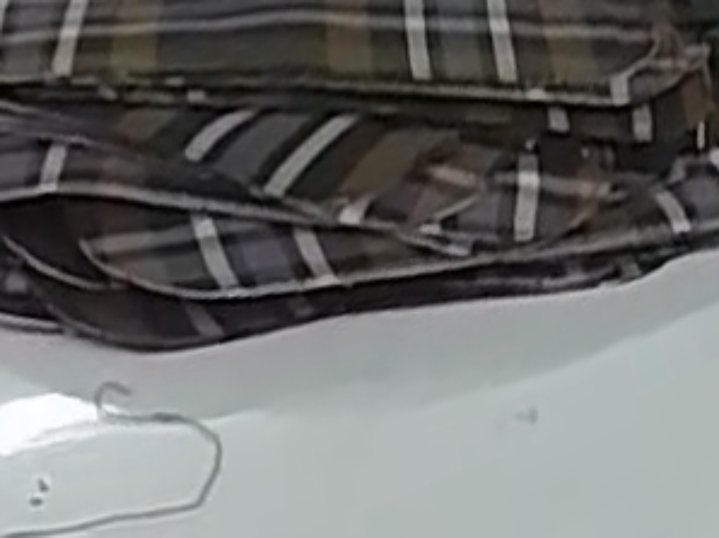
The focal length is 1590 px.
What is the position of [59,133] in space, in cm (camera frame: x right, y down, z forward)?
(-8.9, -4.0, 47.4)

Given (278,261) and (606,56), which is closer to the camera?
(278,261)

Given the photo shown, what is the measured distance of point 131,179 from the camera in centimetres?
46.1

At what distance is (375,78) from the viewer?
49.5 centimetres

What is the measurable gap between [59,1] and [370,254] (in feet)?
0.546

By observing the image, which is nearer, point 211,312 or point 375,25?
point 211,312

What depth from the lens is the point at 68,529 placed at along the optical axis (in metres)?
0.405

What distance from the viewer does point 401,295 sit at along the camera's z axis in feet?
1.513

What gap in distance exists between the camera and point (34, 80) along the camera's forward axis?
1.650 ft

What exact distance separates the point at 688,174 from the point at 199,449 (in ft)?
0.596

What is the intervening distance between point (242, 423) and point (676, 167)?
0.164 metres

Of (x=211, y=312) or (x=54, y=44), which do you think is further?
(x=54, y=44)

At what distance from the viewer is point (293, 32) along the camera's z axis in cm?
51.9

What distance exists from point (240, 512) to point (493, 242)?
0.367ft

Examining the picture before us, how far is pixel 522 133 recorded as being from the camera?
1.598ft

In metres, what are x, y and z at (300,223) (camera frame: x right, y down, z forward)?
(-0.017, -0.013, 0.459)

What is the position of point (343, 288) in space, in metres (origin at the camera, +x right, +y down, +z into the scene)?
(-0.004, 0.006, 0.453)

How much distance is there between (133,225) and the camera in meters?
0.455

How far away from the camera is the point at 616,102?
501mm

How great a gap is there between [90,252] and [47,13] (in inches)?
5.09

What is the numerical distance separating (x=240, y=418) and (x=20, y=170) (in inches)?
4.33
